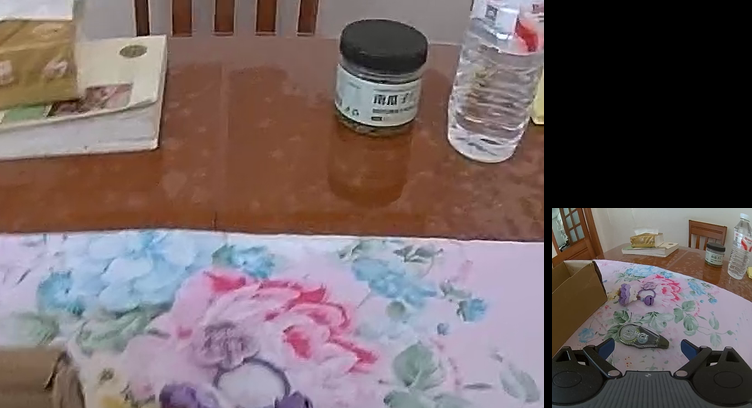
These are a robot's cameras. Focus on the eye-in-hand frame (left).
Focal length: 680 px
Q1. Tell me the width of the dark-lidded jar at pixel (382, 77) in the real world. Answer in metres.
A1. 0.069 metres

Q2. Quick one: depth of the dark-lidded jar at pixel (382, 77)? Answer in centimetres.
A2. 51.9 centimetres

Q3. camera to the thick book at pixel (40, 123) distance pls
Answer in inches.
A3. 19.4 inches

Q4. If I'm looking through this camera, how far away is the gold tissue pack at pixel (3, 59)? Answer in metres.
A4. 0.482 metres

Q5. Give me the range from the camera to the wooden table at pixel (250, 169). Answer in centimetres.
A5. 51.7 centimetres

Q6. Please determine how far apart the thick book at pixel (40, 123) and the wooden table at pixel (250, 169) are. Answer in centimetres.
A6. 17.3 centimetres

